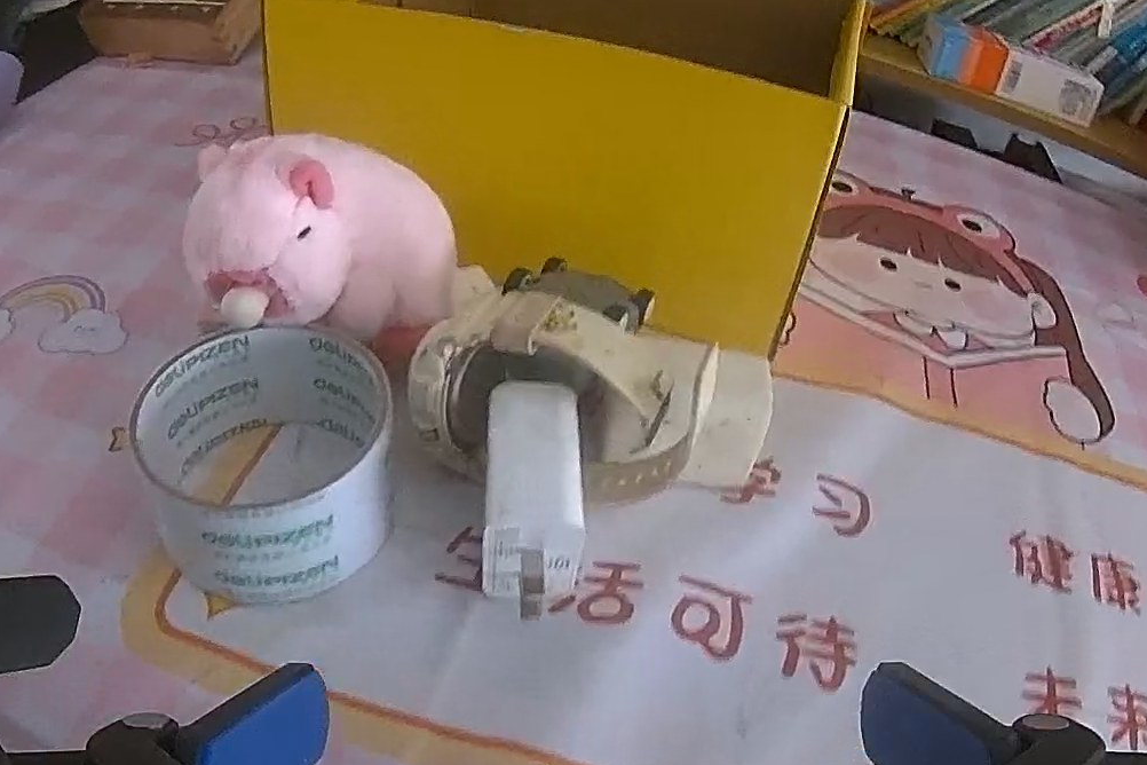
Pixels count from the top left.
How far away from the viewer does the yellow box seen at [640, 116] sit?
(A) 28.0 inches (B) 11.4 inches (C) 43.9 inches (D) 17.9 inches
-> B
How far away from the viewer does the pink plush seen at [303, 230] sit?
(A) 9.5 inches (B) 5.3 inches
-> A
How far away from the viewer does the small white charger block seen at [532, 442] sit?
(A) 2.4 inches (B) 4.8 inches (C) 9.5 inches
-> C
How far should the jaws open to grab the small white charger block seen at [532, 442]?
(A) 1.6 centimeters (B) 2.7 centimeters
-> B
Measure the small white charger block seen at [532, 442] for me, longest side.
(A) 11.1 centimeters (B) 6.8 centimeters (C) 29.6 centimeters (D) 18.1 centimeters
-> B
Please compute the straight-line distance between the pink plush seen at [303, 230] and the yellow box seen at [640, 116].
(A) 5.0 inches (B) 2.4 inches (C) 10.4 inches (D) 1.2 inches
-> A
